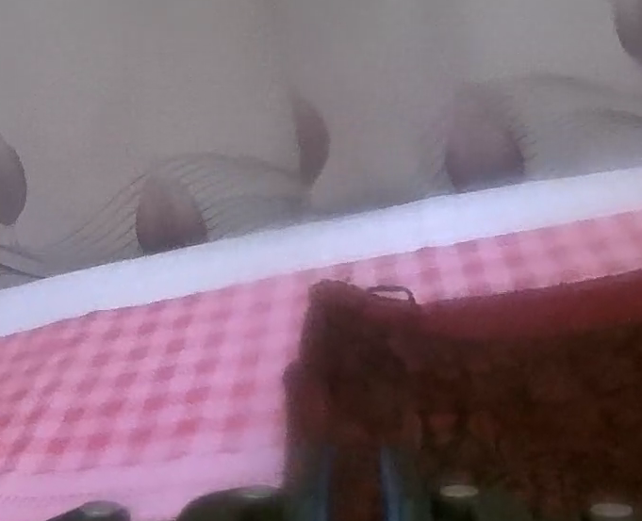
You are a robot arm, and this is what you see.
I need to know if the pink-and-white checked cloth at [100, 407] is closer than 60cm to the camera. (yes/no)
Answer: yes
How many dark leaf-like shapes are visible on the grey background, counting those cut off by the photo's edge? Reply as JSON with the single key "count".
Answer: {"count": 5}
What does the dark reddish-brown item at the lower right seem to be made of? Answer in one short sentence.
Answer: It seems to be made of soft fabric.
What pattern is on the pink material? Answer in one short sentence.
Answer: It has a checked pattern of lighter and darker pink squares.
